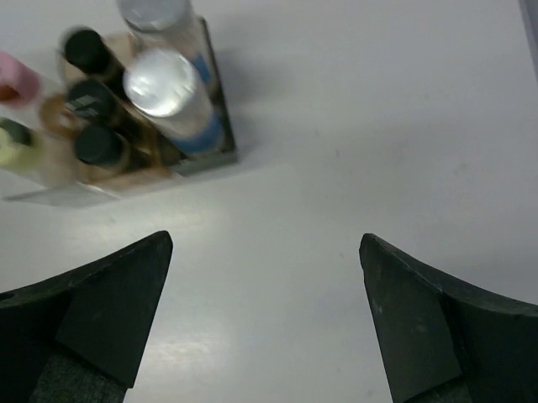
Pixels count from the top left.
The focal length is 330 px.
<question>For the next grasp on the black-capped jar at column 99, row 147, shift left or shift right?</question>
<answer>Left.</answer>
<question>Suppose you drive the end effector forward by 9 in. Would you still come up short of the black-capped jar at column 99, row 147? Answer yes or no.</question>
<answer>No.</answer>
